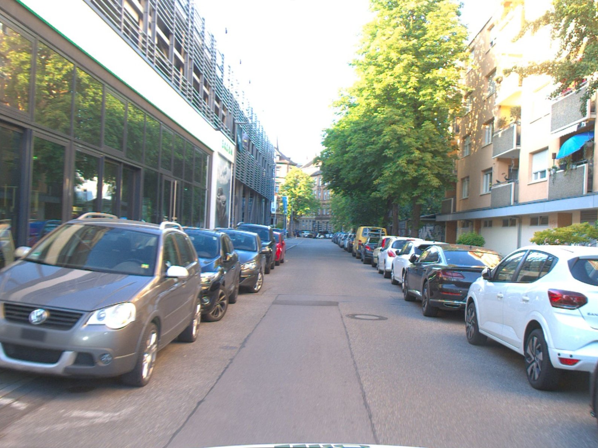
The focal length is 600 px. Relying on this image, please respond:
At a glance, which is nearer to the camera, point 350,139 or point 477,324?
point 477,324

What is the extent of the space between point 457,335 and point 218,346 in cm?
403

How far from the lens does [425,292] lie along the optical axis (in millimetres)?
12427

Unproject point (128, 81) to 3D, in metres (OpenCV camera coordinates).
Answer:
(-4.42, -3.52, 15.51)

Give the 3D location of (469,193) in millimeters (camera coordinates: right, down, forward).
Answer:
(11178, -1884, 39740)

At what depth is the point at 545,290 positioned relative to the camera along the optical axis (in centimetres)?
662

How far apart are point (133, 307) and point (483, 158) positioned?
3417cm

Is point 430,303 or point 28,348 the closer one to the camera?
point 28,348

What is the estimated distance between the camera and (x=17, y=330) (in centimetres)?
499

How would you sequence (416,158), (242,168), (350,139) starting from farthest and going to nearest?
(242,168), (350,139), (416,158)

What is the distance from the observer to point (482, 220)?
36.7 m

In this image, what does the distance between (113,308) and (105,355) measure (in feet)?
1.42

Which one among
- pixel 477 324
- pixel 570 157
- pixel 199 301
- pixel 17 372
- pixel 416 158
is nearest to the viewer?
pixel 17 372

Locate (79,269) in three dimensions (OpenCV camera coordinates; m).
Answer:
(-2.22, 0.44, 6.10)

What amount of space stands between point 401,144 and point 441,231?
1755 centimetres

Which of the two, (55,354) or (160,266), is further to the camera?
(160,266)

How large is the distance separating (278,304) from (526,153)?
66.7 ft

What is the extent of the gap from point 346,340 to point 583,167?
16659 mm

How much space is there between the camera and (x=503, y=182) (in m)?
33.6

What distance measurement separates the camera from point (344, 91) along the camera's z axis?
3411 centimetres

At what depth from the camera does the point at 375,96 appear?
33.7 metres

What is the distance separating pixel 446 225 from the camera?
155 ft

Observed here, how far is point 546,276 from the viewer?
6.94 m
